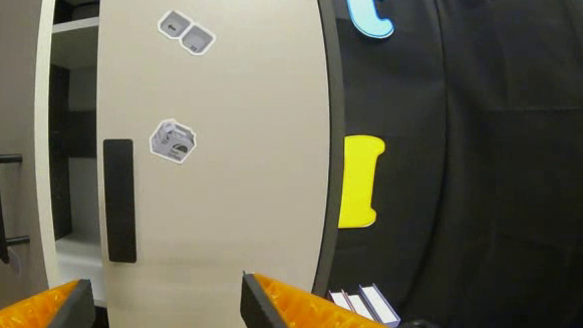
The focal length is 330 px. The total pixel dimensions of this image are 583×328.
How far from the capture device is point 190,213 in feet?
1.014

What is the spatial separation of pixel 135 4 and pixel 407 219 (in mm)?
1021

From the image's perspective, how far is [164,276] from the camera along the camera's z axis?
1.026ft

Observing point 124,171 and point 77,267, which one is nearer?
point 124,171

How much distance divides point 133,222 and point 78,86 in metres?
0.479

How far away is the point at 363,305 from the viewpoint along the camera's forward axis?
58.1 cm

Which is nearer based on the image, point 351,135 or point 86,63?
point 86,63

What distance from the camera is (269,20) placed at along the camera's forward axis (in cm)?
30.7

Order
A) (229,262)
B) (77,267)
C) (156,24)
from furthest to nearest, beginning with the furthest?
1. (77,267)
2. (229,262)
3. (156,24)

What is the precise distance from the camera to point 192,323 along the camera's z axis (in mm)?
331

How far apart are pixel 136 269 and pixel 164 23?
302mm

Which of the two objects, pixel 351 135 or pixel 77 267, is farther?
pixel 351 135

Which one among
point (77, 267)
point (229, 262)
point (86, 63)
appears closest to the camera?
point (229, 262)

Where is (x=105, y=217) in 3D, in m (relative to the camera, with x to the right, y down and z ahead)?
(-0.180, 0.065, 0.277)

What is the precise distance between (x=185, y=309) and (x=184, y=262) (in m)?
0.074

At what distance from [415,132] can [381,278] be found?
21.37 inches

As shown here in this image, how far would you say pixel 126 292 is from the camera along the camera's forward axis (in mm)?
305

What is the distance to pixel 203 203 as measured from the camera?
1.020 feet

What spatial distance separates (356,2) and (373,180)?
0.622m

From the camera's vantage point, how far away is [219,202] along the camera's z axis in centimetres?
31.5

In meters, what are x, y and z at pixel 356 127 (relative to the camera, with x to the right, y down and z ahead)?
(0.201, -0.115, 0.951)

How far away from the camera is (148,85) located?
0.921ft

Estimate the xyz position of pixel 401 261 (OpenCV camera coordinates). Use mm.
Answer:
(417, 374, 1045)
